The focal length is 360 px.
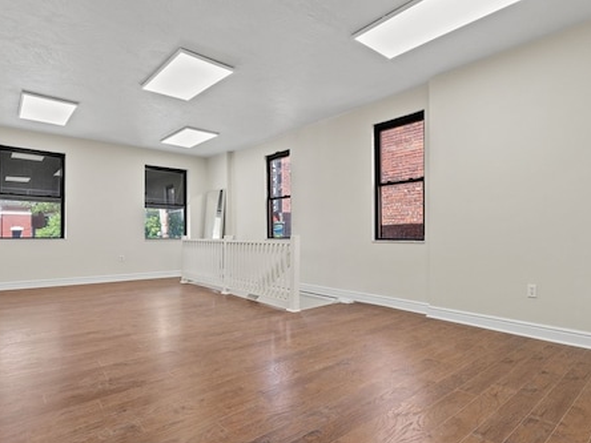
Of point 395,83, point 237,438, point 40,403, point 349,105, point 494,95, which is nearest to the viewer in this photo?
point 237,438

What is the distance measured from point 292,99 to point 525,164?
2.84 m

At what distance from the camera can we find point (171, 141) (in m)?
6.90

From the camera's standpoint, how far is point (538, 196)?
3161mm

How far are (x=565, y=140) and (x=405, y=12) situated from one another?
5.71 feet

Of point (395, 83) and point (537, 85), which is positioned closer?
point (537, 85)

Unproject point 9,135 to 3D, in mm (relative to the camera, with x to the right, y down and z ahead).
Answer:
(-4715, -1428, 6133)

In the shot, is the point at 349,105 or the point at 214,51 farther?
the point at 349,105

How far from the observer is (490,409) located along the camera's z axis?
185cm

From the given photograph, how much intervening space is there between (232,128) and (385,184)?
2.80 meters

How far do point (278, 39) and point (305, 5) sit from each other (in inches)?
21.3

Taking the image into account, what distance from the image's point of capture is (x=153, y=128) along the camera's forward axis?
19.8 ft

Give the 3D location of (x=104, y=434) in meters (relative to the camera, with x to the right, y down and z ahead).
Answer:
(-0.89, 0.99, 1.68)

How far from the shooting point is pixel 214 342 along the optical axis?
122 inches

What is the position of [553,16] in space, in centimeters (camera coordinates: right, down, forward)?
(208, -165, 286)

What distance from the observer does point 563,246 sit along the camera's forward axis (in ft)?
9.83

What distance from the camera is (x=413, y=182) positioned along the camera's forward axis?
447cm

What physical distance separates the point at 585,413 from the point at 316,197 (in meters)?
4.37

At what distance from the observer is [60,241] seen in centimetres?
655

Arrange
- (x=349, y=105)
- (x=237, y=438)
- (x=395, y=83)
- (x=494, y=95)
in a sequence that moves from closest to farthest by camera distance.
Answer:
(x=237, y=438), (x=494, y=95), (x=395, y=83), (x=349, y=105)

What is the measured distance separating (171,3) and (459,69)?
112 inches

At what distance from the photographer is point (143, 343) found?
3087 mm

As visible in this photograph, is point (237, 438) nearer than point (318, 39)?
Yes
